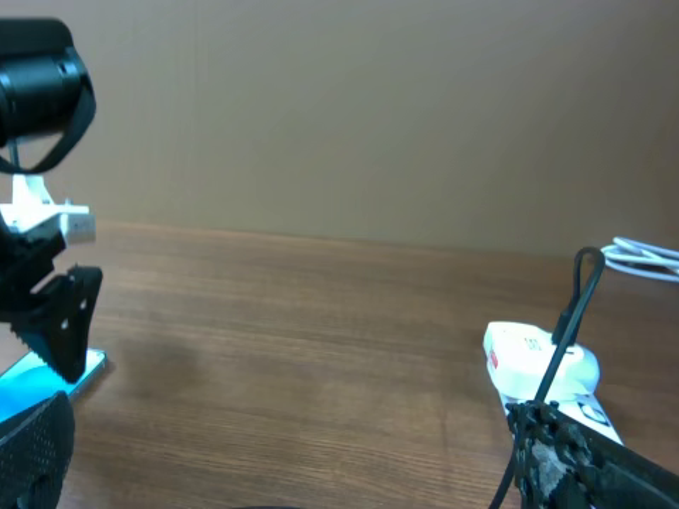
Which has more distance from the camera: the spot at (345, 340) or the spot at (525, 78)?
spot at (525, 78)
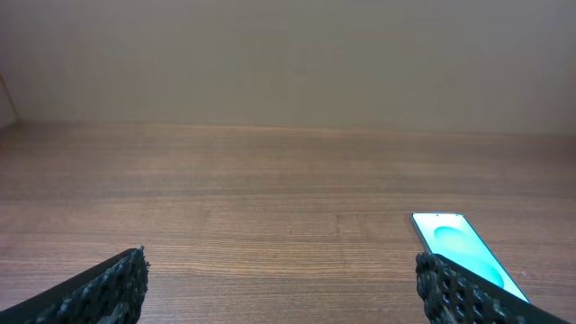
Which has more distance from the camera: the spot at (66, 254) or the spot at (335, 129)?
spot at (335, 129)
